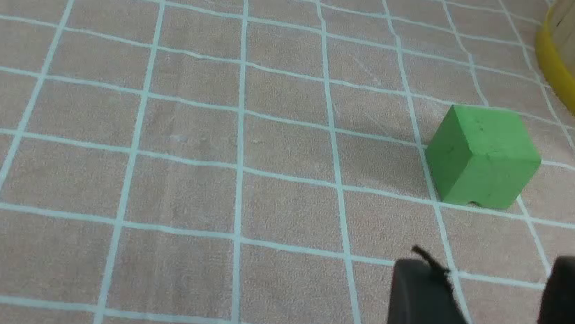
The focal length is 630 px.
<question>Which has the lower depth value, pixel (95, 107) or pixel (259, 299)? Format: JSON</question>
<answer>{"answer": "pixel (259, 299)"}</answer>
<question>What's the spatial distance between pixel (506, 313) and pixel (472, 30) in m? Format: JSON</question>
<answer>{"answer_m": 0.228}</answer>
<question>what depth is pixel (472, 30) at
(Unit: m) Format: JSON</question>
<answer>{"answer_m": 0.442}</answer>
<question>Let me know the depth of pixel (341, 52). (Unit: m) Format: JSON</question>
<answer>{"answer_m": 0.384}</answer>
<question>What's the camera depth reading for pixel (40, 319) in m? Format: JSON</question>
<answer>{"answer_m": 0.217}</answer>
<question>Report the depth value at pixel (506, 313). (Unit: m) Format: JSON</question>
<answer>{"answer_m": 0.278}</answer>
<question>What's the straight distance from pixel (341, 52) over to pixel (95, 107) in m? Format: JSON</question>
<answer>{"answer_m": 0.158}</answer>
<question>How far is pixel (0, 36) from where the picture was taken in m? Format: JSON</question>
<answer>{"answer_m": 0.310}</answer>
